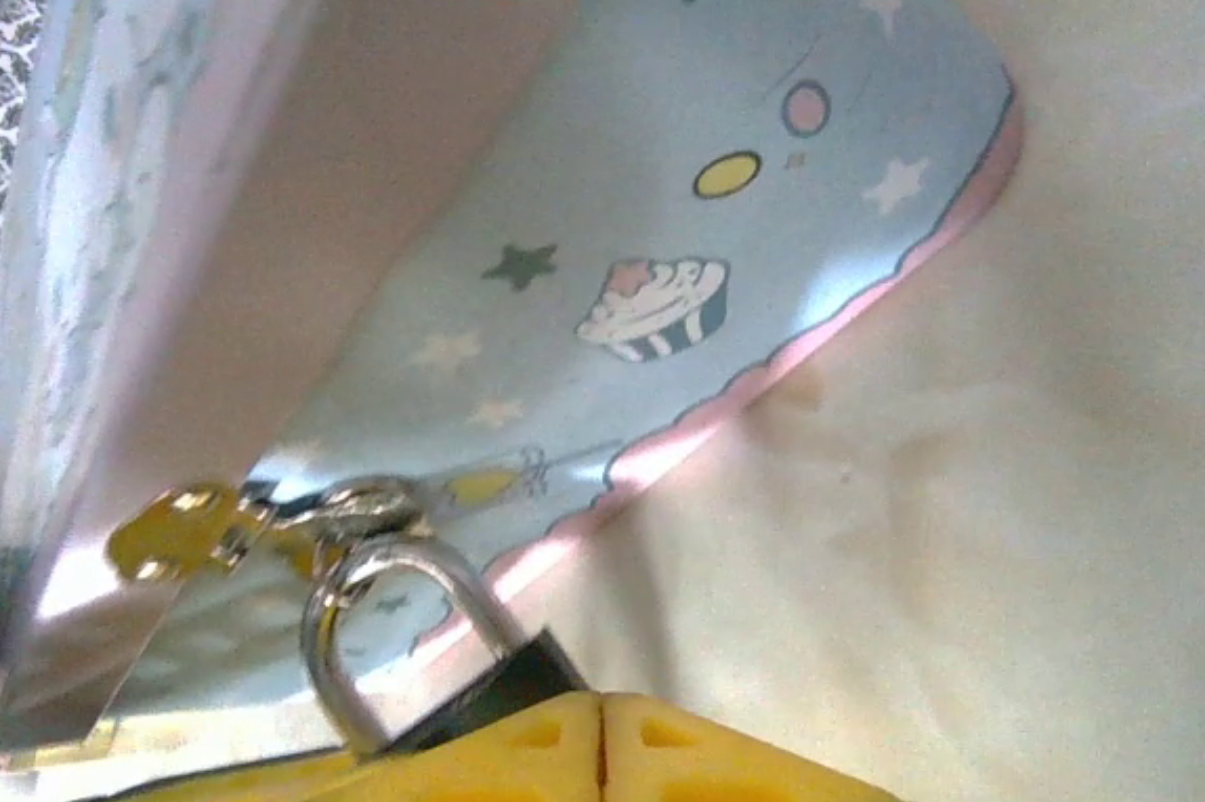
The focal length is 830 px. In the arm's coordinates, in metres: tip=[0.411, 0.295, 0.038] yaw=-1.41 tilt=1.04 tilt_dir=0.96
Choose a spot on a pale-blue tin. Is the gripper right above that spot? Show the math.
Pale-blue tin: pixel (725, 162)
Where the gripper would land: (749, 712)
Error right in the image ≈ 0.030 m, after correcting for the viewing angle (in raw pixels, the point is left of the landing spot)
Error up in the image ≈ 0.054 m
Image right, in the arm's axes = (cos(yaw), sin(yaw)) = (cos(-1.41), sin(-1.41)) = (0.160, -0.987)
Image up, in the arm's axes = (-sin(yaw), cos(yaw)) = (0.987, 0.160)
Move = error right * image right + error up * image up = 0.030 * (0.160, -0.987) + 0.054 * (0.987, 0.160) = (0.058, -0.021) m
Target = tip + move = (0.411, 0.295) + (0.058, -0.021) = (0.469, 0.274) m
Distance to move = sqrt(0.058^2 + (-0.021)^2) = 0.062 m
Lined up (within 0.02 m)? 0.062 >= 0.02, so no
